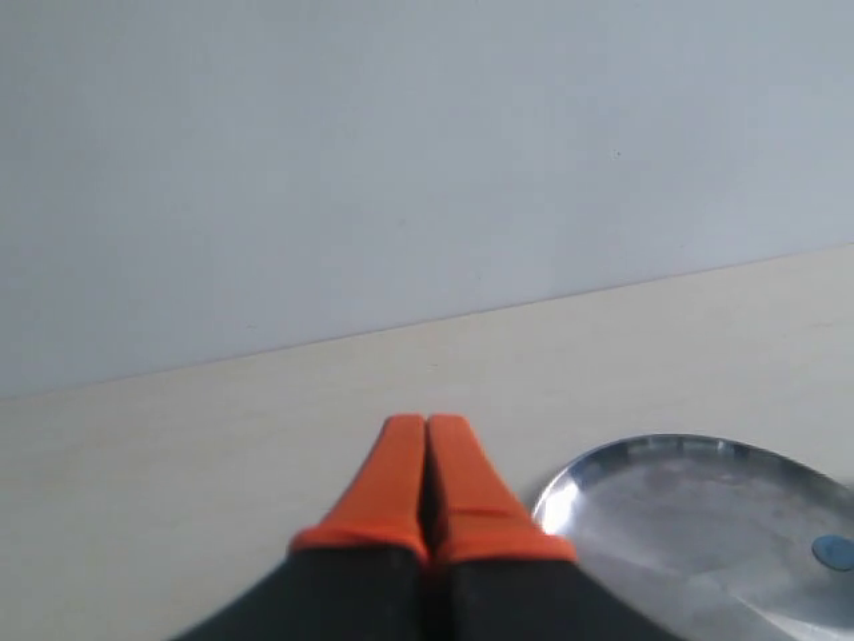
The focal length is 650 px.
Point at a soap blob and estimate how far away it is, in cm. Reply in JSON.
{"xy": [833, 550], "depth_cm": 44.6}
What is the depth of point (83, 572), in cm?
47.5
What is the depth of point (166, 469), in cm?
56.0
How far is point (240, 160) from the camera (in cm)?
59.6
